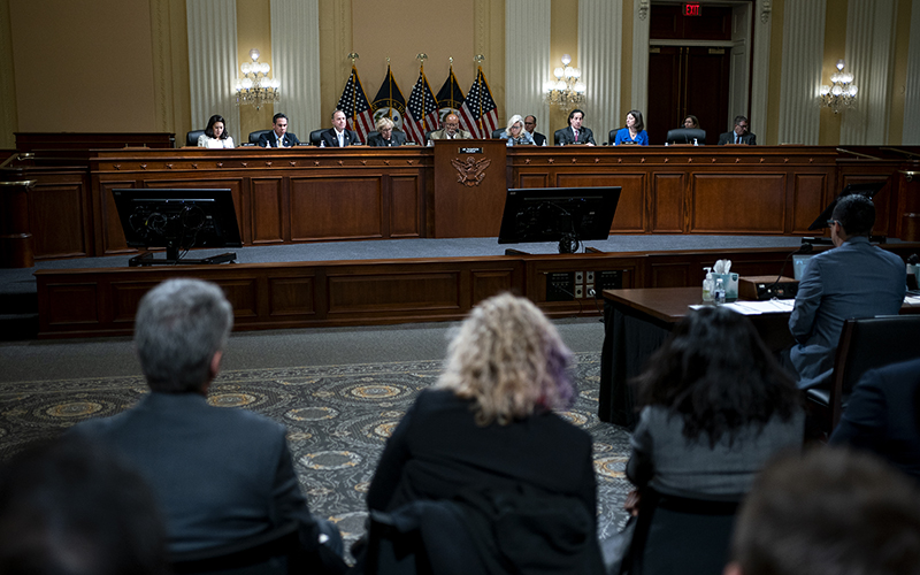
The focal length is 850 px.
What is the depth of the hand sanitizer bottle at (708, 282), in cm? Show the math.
Edges: (709, 267), (708, 302)
Actual span: about 19.1 cm
Apparent span = sqrt((709 - 708)^2 + (302 - 267)^2) = 35 px
Depth = focal length * actual span / apparent span = 850 * 19.1 / 35 = 463.9 cm
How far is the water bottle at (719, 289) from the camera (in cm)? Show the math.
Edges: (718, 278), (720, 305)
Actual span: about 14.5 cm
Apparent span = sqrt((720 - 718)^2 + (305 - 278)^2) = 27 px
Depth = focal length * actual span / apparent span = 850 * 14.5 / 27 = 456.5 cm
